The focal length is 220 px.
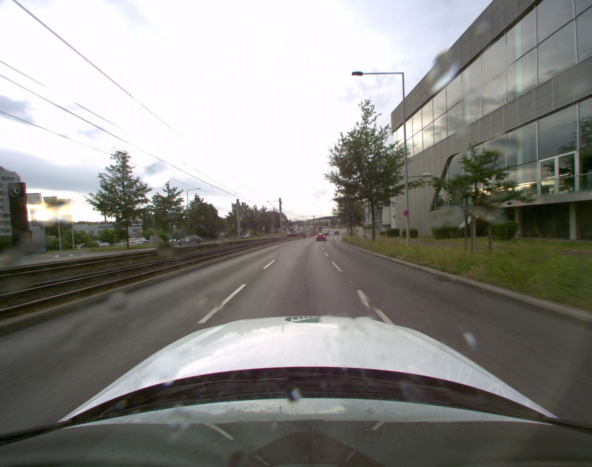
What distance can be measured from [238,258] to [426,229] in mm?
29716

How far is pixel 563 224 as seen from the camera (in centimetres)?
1637

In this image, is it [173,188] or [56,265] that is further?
[173,188]

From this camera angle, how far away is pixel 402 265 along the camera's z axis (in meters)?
9.96

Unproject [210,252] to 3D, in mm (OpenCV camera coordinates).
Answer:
(-7368, 1694, 18297)

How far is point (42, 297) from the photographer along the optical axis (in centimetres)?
598

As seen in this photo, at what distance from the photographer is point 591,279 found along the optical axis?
160 inches

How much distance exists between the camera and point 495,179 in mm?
7355

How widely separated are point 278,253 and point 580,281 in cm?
1479

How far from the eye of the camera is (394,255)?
12213mm

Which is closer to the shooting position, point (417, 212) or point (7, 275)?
point (7, 275)

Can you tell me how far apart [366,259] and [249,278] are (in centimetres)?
721

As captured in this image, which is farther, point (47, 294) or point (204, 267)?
point (204, 267)

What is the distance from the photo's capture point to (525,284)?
518 cm

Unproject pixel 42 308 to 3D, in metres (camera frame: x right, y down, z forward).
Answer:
(-5.90, 1.72, 5.06)

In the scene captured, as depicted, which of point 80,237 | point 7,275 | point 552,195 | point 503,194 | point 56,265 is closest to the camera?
point 503,194

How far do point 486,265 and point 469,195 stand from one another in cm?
284

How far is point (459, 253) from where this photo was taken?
8.07 meters

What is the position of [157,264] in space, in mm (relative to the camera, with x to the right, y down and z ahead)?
(-7529, 1712, 11715)

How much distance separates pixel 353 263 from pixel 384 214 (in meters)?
72.0

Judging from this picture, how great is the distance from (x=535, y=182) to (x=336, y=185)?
14271 millimetres

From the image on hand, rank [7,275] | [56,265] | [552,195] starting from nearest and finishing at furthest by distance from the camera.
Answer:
[7,275] < [56,265] < [552,195]

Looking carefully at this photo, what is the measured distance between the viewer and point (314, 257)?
45.9ft
